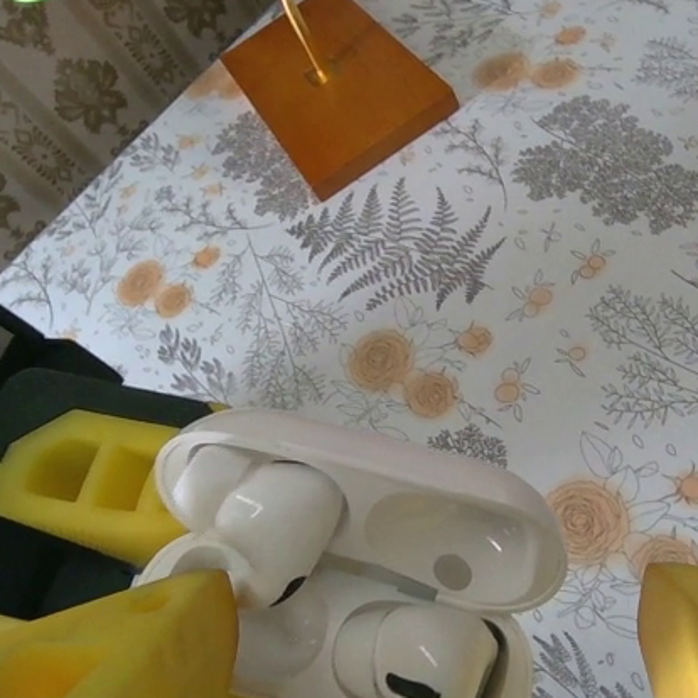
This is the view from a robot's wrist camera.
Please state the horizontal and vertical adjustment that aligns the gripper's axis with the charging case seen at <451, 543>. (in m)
right: 0.002m / up: 0.001m
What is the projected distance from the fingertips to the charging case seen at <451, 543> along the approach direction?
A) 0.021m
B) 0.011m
B)
